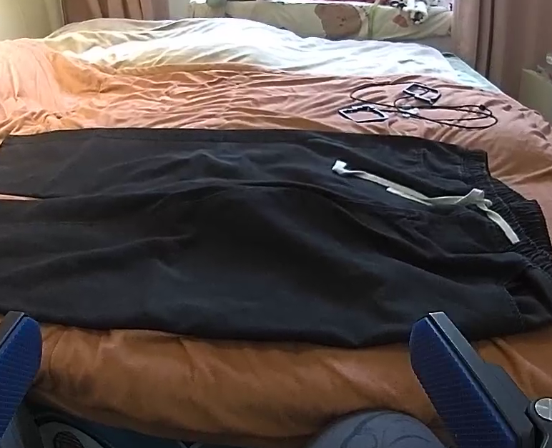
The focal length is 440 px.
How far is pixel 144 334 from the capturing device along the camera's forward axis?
1.115ft

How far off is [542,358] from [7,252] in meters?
0.499

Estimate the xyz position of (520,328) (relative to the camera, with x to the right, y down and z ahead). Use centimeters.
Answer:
(20.8, 9.0, 34.2)

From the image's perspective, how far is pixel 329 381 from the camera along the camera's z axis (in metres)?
0.317

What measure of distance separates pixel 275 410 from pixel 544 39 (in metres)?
1.950

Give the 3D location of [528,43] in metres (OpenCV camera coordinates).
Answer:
(1.095, -0.733, 1.623)

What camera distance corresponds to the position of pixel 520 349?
0.334 metres

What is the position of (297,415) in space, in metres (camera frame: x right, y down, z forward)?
(0.018, 0.140, 0.316)

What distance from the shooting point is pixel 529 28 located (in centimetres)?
158.7

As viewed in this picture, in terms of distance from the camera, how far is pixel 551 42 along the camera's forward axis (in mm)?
1602

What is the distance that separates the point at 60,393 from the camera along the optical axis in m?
0.329

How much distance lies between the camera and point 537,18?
1553mm

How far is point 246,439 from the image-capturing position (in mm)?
331

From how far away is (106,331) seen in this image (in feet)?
1.118
